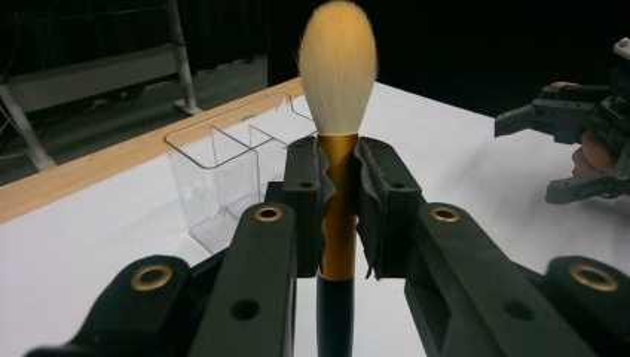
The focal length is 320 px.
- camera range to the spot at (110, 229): 0.30 m
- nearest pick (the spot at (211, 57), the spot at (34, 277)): the spot at (34, 277)
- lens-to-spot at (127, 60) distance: 1.54 m
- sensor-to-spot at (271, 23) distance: 1.40 m
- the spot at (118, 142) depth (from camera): 1.63 m
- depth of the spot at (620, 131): 0.27 m
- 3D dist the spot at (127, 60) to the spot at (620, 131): 1.80 m
